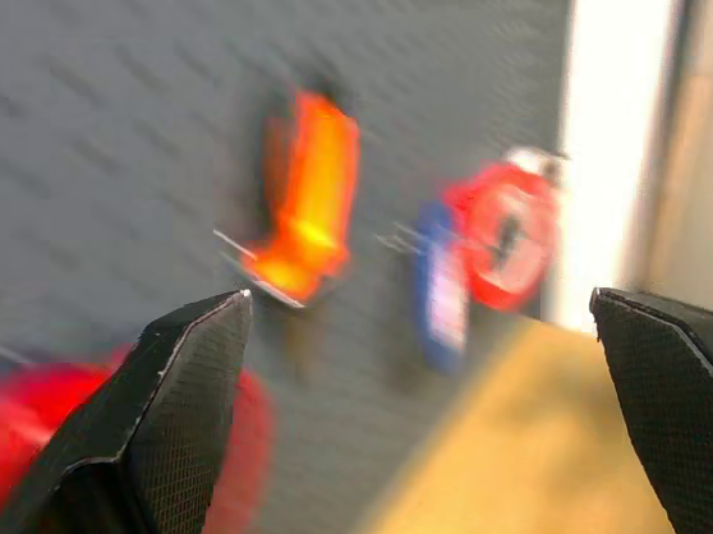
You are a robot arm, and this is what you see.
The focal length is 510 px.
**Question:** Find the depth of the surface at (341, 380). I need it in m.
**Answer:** 0.378 m.

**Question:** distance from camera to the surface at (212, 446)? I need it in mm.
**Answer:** 82 mm.

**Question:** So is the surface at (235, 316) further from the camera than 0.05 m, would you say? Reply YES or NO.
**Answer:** YES.

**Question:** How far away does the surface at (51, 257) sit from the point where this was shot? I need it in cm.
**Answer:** 20.3 cm.

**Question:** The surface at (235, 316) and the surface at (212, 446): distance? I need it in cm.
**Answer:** 2.5 cm.

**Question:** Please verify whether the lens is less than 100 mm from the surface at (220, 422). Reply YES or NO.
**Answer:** YES.

